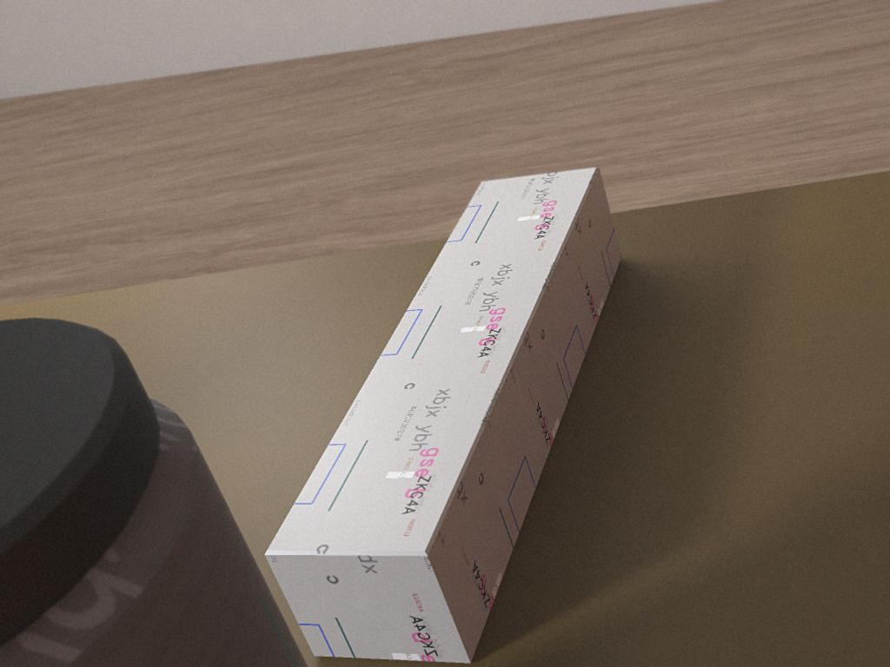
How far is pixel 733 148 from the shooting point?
6.523ft

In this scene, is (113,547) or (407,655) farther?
(407,655)

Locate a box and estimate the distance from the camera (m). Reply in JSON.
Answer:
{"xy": [451, 429], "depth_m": 0.344}

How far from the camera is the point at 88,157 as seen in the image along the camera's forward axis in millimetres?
2906

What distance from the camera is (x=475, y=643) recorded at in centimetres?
32.7

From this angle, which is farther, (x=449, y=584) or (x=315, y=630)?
(x=315, y=630)

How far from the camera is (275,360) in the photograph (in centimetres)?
48.7

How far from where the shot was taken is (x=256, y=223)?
2.295m

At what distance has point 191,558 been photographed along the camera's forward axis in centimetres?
18.9

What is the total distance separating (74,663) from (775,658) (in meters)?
0.184

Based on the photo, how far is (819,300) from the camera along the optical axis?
1.359 feet

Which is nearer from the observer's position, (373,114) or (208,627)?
(208,627)

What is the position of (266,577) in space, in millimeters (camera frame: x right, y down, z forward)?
(-54, 74, 378)

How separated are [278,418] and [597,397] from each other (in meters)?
0.119

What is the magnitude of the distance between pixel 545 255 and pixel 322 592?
14.2 cm

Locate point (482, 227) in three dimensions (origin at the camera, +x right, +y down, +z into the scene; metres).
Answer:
(0.013, -0.038, 0.442)

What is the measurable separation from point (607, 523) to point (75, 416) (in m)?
0.201

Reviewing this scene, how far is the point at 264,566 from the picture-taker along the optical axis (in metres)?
0.382
